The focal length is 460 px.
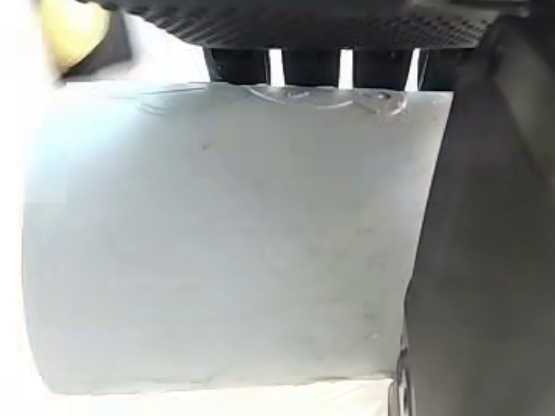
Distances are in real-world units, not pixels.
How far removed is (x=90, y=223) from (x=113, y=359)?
26mm

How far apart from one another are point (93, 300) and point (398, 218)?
0.191 ft

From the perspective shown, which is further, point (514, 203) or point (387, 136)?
point (387, 136)

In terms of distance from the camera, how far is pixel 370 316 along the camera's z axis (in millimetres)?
88

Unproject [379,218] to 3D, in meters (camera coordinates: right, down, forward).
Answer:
(0.020, 0.002, 0.087)

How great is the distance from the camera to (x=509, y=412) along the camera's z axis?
0.195 feet

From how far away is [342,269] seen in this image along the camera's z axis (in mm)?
88

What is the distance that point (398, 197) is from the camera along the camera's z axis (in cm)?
8.7

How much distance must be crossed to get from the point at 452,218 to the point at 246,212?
40 millimetres

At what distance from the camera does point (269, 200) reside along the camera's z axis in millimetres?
88

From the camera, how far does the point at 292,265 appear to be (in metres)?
0.088

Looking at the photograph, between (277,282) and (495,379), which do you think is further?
(277,282)

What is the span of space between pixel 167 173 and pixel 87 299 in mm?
27

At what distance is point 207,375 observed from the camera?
91 millimetres

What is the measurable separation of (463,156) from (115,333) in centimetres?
7.0

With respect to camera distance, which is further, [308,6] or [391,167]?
[391,167]

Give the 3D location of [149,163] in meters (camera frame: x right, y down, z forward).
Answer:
(-0.023, -0.009, 0.089)

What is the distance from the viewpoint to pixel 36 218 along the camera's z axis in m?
0.088

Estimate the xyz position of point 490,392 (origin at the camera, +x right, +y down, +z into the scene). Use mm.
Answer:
(29, 25, 61)

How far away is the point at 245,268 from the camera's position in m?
0.088

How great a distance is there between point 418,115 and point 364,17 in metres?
0.038
